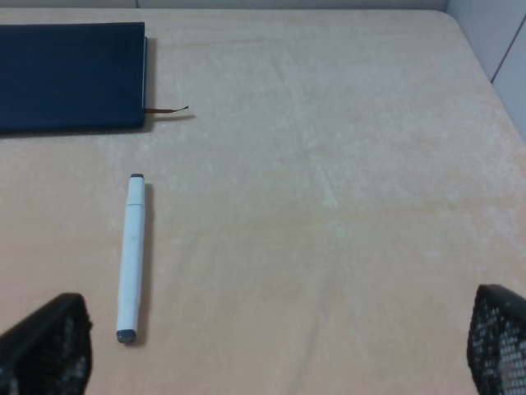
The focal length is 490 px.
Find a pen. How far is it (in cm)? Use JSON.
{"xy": [130, 281], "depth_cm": 37.3}
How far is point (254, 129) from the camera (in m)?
0.503
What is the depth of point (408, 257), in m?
0.409
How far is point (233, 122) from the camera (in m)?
0.508
